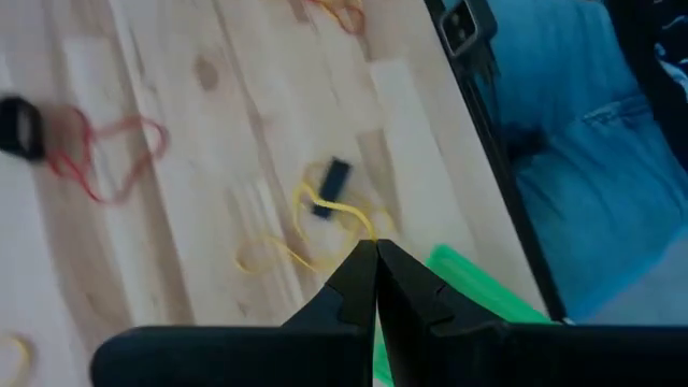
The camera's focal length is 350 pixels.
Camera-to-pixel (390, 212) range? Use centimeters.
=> 34
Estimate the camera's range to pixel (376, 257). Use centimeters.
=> 9
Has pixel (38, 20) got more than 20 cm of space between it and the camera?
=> yes
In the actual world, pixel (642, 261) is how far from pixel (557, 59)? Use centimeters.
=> 32
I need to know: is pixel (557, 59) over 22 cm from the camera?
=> yes
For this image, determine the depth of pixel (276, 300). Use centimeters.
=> 30
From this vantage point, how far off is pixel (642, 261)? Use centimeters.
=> 49
